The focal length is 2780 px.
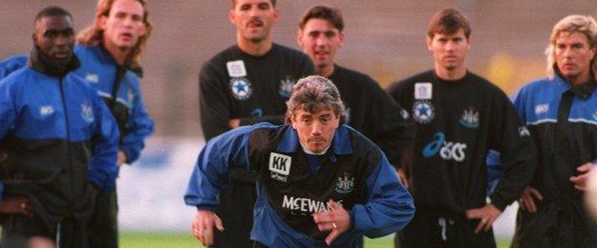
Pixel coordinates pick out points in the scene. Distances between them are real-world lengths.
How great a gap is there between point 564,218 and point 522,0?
1042 centimetres

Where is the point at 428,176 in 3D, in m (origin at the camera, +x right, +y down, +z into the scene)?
(0.84, 0.34, 17.97)

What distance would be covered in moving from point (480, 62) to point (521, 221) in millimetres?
14909

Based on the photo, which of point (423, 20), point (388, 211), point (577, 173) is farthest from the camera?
point (423, 20)

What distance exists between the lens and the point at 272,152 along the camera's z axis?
1409 cm

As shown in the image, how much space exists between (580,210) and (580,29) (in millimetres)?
1154

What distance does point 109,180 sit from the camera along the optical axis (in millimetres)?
18092

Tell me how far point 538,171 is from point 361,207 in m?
4.36

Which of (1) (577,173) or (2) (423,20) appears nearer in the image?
(1) (577,173)

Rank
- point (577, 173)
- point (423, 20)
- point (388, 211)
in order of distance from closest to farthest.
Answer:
1. point (388, 211)
2. point (577, 173)
3. point (423, 20)

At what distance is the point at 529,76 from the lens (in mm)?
33192

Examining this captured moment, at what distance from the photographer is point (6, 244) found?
9819mm

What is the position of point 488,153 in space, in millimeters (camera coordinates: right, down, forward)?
(1265, 197, 18502)

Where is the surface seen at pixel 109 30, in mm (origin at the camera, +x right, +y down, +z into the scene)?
(-1305, -647, 19185)

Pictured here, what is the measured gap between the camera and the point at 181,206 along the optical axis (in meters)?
30.5

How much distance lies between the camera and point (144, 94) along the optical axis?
33872mm

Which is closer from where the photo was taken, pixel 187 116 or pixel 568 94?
pixel 568 94

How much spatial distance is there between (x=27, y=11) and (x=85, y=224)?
16.7 m

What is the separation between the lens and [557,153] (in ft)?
58.0

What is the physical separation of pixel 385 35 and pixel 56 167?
17376 mm

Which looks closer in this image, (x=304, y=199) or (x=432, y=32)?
(x=304, y=199)

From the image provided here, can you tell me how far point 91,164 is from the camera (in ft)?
58.0

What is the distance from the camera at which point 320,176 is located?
46.3 feet
